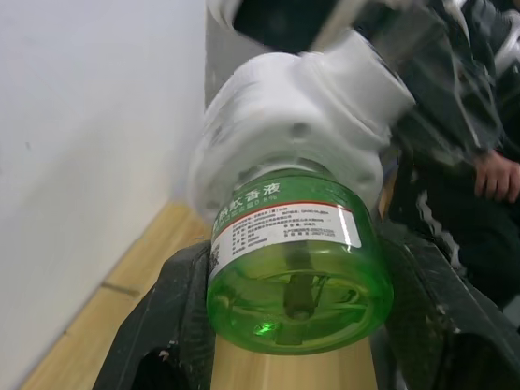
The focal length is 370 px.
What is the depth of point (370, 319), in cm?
8.0
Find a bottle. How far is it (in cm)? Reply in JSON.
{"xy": [291, 271], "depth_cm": 7.1}
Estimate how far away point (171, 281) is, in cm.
7.4
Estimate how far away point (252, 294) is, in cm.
7.5
